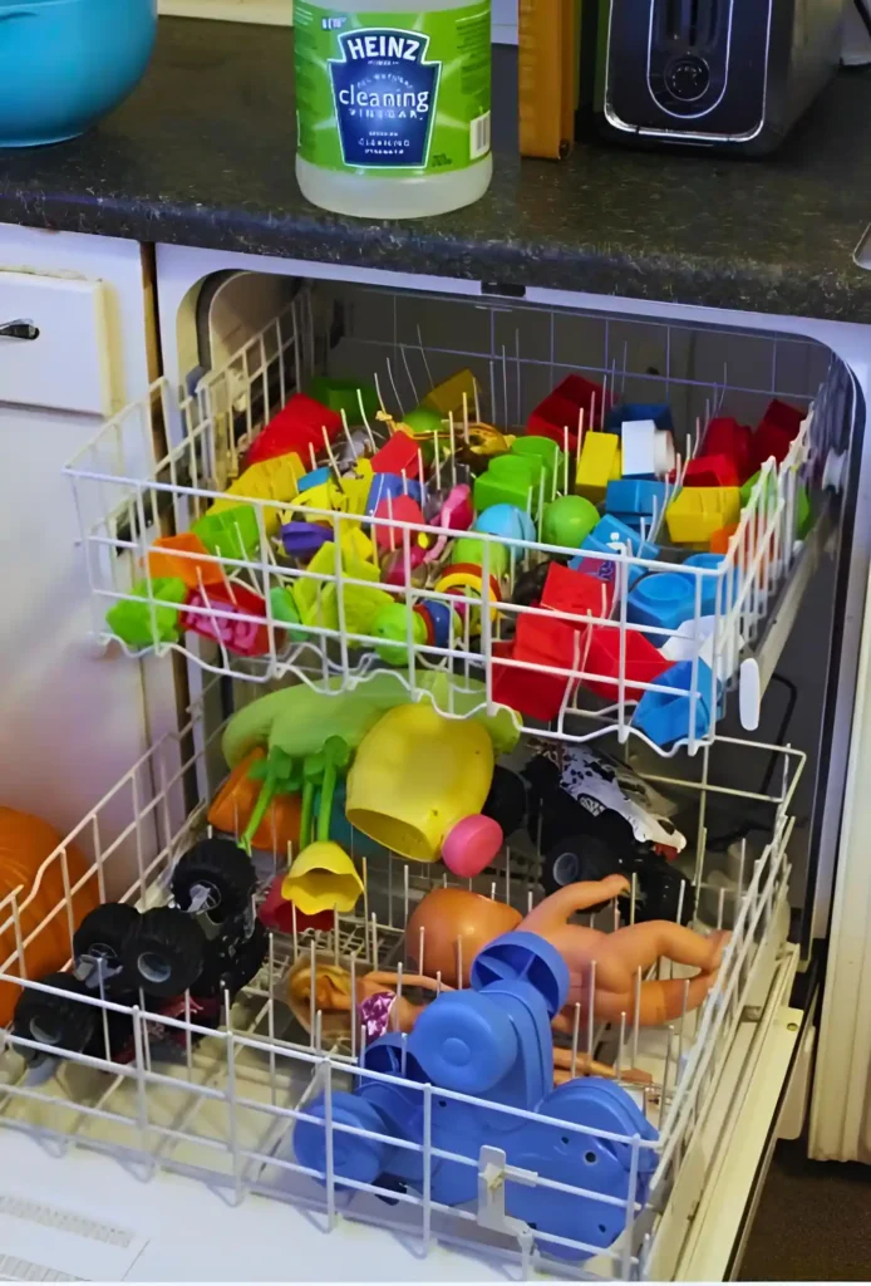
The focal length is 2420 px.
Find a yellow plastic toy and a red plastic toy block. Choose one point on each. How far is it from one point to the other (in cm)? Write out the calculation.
Yellow plastic toy: at (419, 781), depth ≈ 175.9 cm
Red plastic toy block: at (535, 682), depth ≈ 163.9 cm
Difference in the image plane ≈ 10.8 cm
Depth difference = 175.9 − 163.9 = 12.0 cm
Straight-line distance = √(difference in the image plane² + depth difference²) = √(10.8² + 12.0²) = 16.1 cm
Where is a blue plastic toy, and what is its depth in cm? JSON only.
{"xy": [497, 1074], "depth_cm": 151.1}
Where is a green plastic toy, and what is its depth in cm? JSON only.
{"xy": [147, 614], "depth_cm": 168.3}
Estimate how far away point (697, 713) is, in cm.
155.9
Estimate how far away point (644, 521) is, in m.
1.737
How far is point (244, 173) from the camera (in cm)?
174.5
